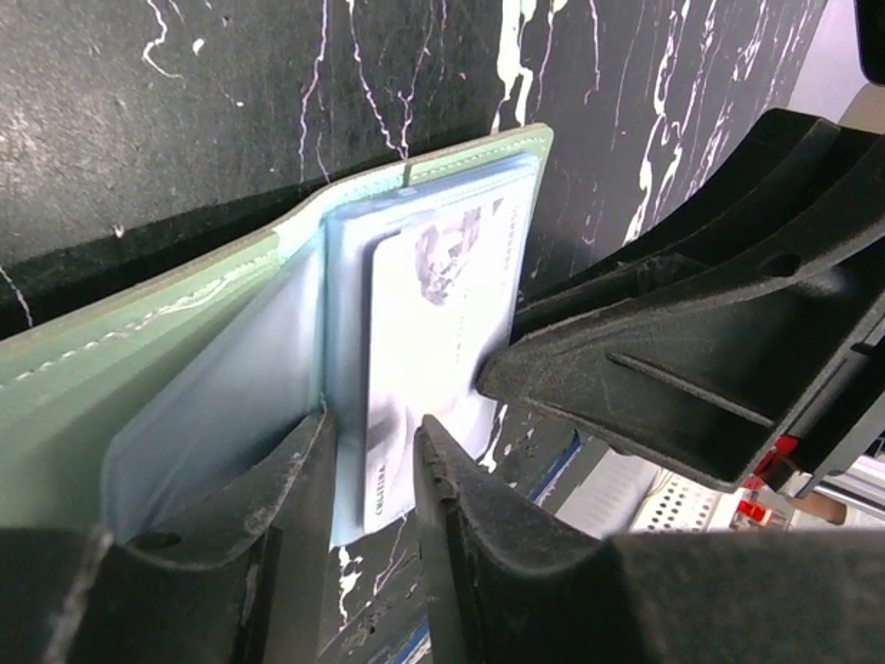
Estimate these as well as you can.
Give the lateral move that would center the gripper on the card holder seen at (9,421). 2.0 in left, roughly.
